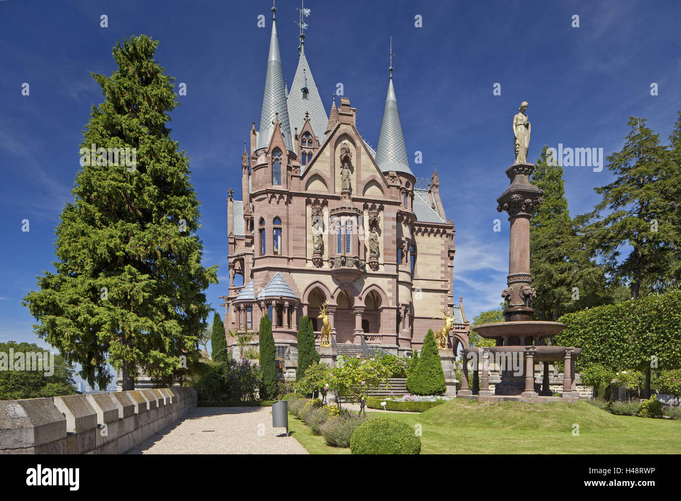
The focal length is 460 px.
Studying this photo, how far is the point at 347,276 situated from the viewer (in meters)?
40.3

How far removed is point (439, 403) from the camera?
23.1 metres

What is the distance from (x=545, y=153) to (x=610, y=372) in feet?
90.7

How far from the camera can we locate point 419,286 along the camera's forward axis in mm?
48250

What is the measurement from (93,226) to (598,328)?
2605 centimetres

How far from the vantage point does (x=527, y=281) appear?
17891 millimetres

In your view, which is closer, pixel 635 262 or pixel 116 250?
pixel 116 250

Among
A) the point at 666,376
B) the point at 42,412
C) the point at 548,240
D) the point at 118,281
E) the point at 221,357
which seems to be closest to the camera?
the point at 42,412

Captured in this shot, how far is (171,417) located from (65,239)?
7.95 meters

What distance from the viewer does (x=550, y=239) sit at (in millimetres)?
39469

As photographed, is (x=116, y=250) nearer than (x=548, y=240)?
Yes

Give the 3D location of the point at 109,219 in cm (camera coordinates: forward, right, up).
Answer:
(1825, -914, 121)

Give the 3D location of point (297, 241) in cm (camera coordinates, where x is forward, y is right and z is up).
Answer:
(4066, -381, 76)

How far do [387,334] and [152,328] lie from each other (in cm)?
2698

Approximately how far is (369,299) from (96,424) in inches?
1423

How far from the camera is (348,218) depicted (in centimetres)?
4031

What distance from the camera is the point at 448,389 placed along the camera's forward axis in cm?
2739

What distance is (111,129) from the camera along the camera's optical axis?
19.5 m

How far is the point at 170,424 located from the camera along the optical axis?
1641cm

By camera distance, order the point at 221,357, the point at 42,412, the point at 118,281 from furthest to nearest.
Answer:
the point at 221,357, the point at 118,281, the point at 42,412

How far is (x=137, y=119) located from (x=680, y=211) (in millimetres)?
33655

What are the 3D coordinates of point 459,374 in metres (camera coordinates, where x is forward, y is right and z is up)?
(29.02, 7.51, -7.84)

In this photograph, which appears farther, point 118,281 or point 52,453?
point 118,281
